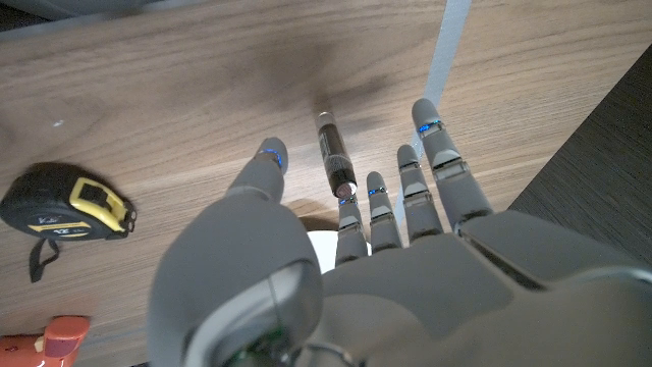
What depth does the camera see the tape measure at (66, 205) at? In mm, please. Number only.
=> 170
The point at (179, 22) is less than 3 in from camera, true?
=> Nope
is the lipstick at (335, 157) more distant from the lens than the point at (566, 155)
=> Nope
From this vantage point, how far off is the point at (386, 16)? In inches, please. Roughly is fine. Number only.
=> 6
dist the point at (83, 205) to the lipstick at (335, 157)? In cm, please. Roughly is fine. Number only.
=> 20
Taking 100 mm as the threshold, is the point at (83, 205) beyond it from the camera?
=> Yep
